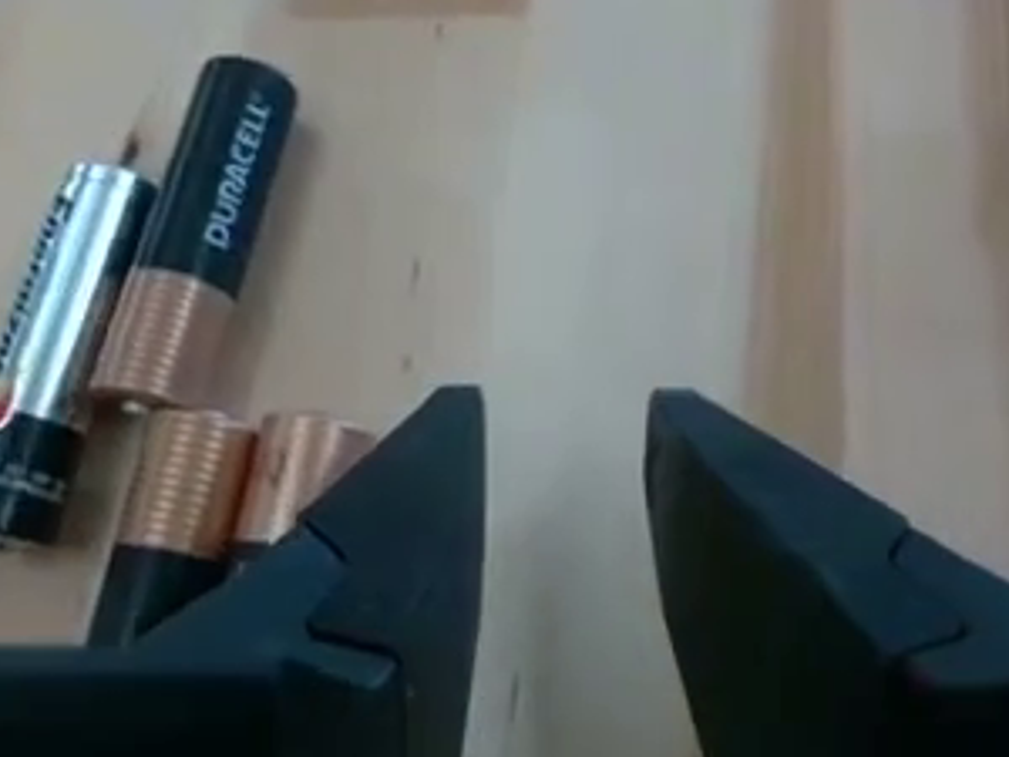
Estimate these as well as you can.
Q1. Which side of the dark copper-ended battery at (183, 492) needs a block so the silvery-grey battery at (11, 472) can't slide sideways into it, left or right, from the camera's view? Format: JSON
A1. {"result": "left"}

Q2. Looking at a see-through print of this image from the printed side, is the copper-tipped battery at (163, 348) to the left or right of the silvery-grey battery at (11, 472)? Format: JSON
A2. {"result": "right"}

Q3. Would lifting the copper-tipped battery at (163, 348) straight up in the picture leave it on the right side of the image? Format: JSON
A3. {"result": "no"}

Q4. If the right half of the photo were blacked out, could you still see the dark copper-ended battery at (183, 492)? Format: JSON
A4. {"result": "yes"}

